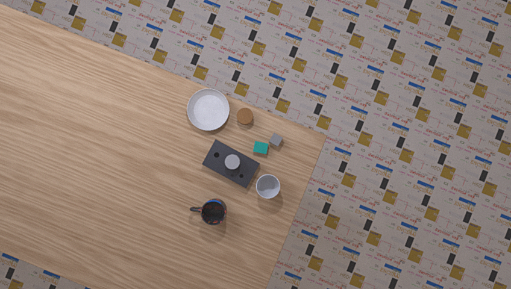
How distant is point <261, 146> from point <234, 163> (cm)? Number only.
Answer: 10.2
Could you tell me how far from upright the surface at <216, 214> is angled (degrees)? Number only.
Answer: 90
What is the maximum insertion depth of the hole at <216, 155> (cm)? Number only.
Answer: 2.3
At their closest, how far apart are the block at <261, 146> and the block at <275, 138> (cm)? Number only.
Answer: 0.6
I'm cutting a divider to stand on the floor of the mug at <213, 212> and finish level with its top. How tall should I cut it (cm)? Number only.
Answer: 5.9
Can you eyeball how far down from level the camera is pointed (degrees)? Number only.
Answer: 88
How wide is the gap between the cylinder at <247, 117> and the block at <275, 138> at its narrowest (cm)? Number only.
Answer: 7.4
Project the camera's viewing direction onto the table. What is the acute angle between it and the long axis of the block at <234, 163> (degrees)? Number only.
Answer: 60
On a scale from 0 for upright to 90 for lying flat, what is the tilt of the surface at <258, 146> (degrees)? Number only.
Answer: 90
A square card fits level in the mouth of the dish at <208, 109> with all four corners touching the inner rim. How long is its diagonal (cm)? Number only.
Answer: 12.1
